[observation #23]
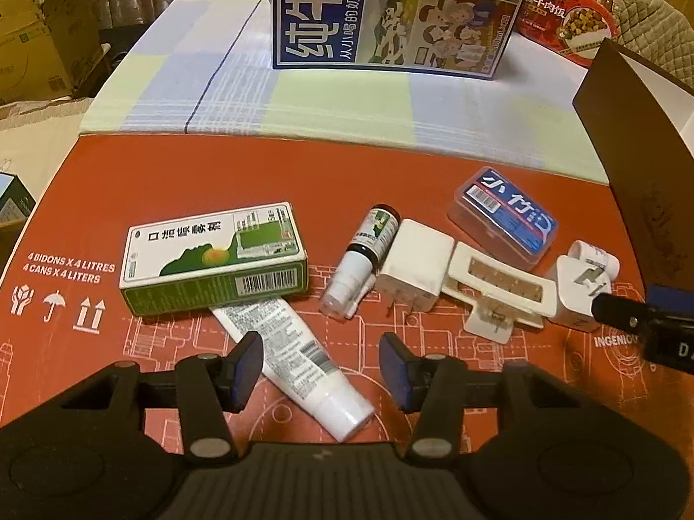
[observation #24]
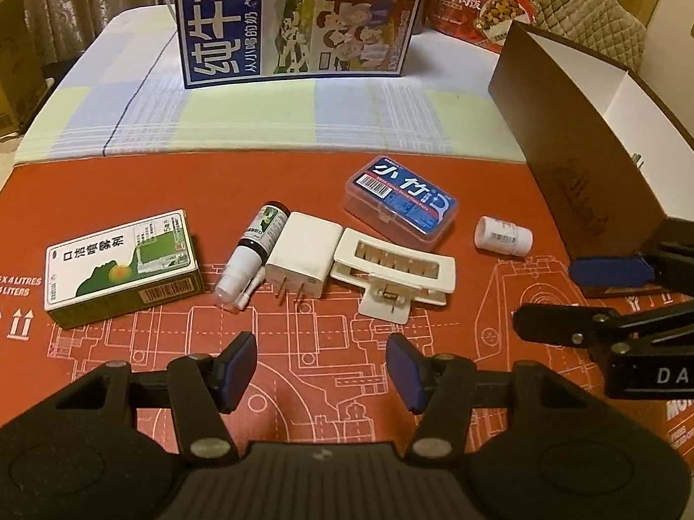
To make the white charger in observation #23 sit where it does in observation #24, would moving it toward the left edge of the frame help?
Yes.
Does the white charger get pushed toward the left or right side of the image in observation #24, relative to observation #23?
Left.
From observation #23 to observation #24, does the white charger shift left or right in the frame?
Left.
